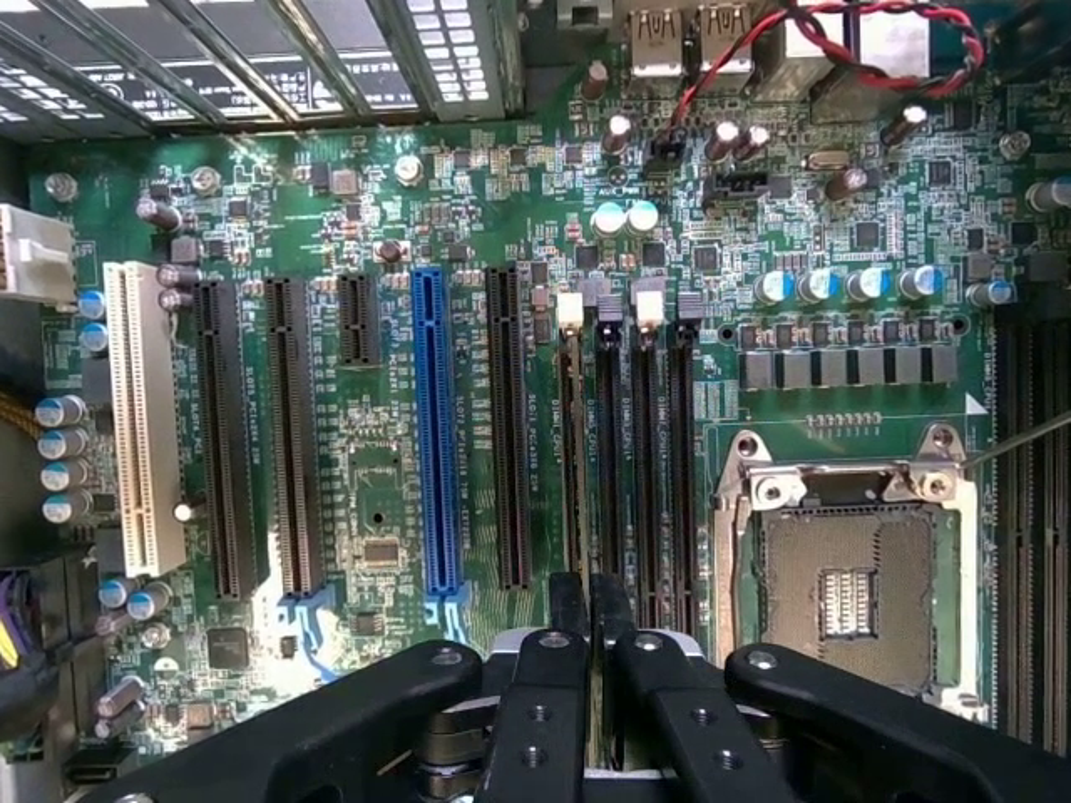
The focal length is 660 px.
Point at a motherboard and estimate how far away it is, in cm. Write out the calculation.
Pixel: (399, 375)
Edge pixels: (57, 414), (995, 377)
Span in pixels = √((995 − 57)² + (414 − 377)²) = 939 px
Actual span ≈ 26.9 cm
Distance from the camera = focal length × actual span / span in pixels = 660 × 26.9 / 939 = 18.9 cm
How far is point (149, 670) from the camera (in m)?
0.20
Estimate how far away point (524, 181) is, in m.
0.19
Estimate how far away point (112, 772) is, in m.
0.19
